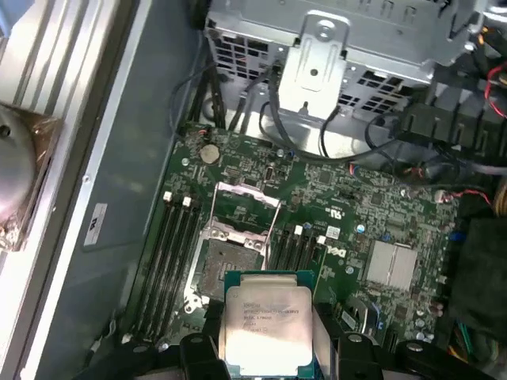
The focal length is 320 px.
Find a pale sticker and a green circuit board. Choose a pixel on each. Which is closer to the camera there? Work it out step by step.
Pale sticker: at (99, 213), depth ≈ 22.2 cm
Green circuit board: at (345, 214), depth ≈ 32.7 cm
Comparison: 22.2 < 32.7
Closer to the camera: pale sticker
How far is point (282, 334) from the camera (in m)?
0.152
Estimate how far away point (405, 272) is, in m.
0.311
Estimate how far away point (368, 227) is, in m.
0.325
